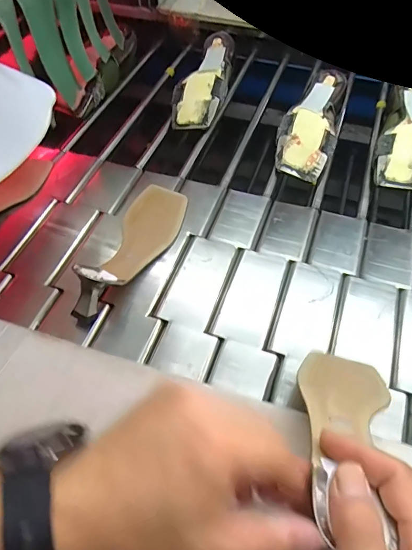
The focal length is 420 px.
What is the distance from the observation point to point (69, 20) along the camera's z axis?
1.899ft

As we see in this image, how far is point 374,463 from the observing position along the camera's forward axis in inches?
9.35

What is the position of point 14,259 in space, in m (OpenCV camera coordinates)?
(-0.235, -0.019, 0.511)

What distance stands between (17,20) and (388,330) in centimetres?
55.5

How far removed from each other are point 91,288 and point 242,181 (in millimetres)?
698

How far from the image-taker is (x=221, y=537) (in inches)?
7.98

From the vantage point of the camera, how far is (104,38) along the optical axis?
0.692 meters

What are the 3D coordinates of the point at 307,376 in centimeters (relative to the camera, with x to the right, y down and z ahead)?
(8.5, 8.6, 35.2)

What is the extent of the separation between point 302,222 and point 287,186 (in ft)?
1.234

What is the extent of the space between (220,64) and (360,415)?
59.2 centimetres

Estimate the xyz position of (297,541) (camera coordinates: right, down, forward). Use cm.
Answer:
(4.6, 13.6, 21.2)

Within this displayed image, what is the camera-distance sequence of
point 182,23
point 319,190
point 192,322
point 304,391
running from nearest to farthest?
point 304,391
point 192,322
point 319,190
point 182,23

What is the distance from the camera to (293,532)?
0.213 meters

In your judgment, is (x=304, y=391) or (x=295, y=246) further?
(x=295, y=246)

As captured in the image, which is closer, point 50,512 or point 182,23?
point 50,512

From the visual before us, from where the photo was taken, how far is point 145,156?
24.23 inches

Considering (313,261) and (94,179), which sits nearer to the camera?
(313,261)

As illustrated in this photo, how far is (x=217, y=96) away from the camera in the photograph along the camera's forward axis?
0.648 meters

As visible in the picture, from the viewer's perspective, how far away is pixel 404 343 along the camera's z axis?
0.441 metres

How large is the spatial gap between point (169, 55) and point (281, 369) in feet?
2.257

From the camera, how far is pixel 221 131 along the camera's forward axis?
962mm

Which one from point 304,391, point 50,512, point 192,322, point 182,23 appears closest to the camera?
point 50,512

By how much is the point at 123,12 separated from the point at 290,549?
88.1 centimetres
